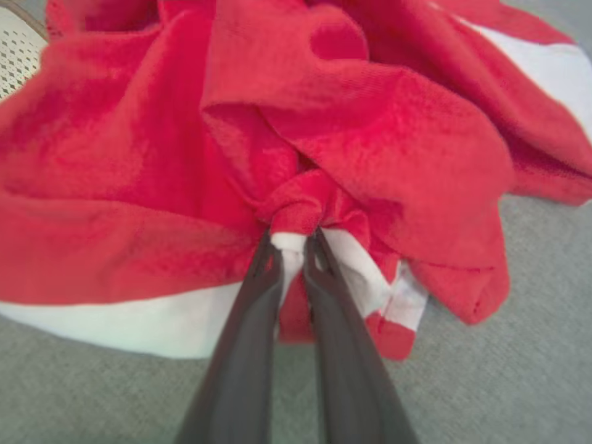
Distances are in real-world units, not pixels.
Between the point at x=77, y=417 and the point at x=542, y=399, how far is it? Tell me briefly.
=> Somewhere around 176 millimeters.
Distance, the point at x=458, y=425 to the point at x=572, y=232? Tell me briefly.
=> Roughly 100 millimeters in a straight line.
What distance separates the point at x=549, y=202 from the point at x=113, y=386? Tell me briefly.
=> Estimated: 200 millimeters.
Find the distance between the point at x=113, y=386 and the camera. Tell me briefly.
=> 111 millimeters from the camera.
Check which of the point at x=572, y=232 and the point at x=542, y=399 is farther from the camera. Tell me briefly.
=> I'd go with the point at x=572, y=232.
closest to cam between the point at x=458, y=425 and the point at x=549, y=202? Tell me briefly.
=> The point at x=458, y=425, it seems.
Range to the point at x=470, y=360? Tell me briefly.
=> It's 114 millimeters away.
